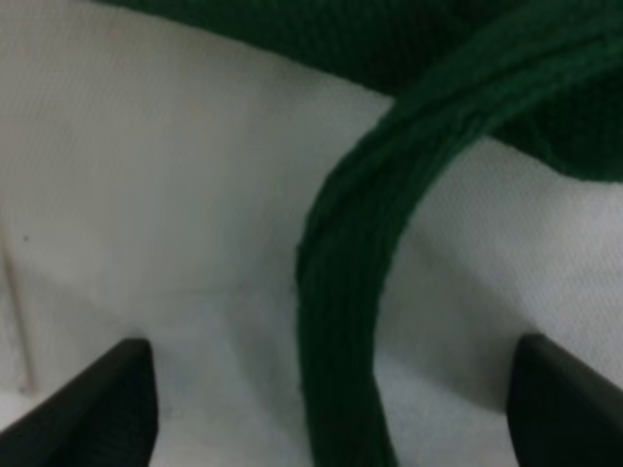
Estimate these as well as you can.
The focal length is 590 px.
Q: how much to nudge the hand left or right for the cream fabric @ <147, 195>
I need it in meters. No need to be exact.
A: left: 0.04
